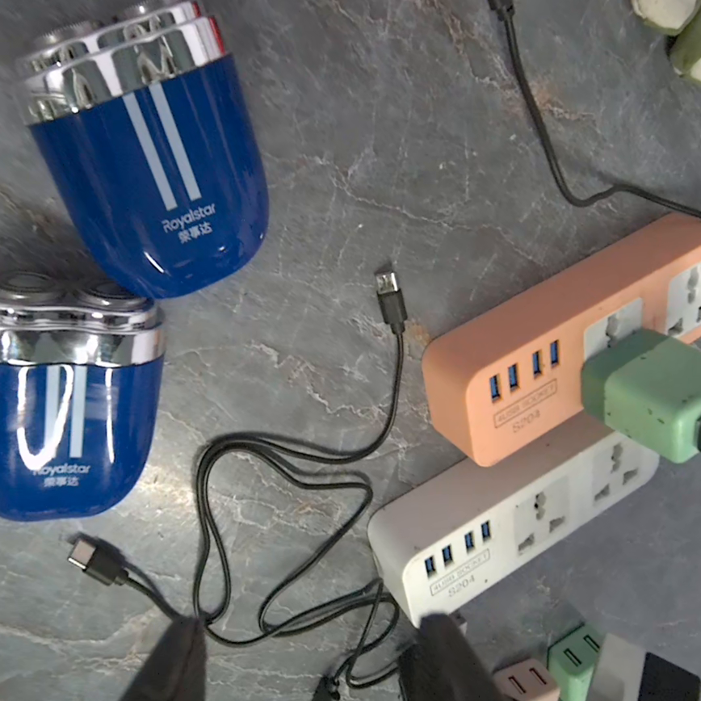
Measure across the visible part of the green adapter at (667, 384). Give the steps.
Real span ≈ 4.4 cm
Edges: (639, 442), (687, 344)
Span in pixels = √((687 - 639)² + (442 - 344)²) = 109 px
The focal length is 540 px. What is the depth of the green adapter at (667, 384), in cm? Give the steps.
Depth = focal length × real span / span in pixels = 540 × 4.4 / 109 = 21.8 cm
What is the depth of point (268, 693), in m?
0.277
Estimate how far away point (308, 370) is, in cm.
21.8
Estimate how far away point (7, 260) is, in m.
0.162
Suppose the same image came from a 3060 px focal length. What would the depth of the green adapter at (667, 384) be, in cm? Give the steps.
Depth = focal length × real span / span in pixels = 3060 × 4.4 / 109 = 123.5 cm
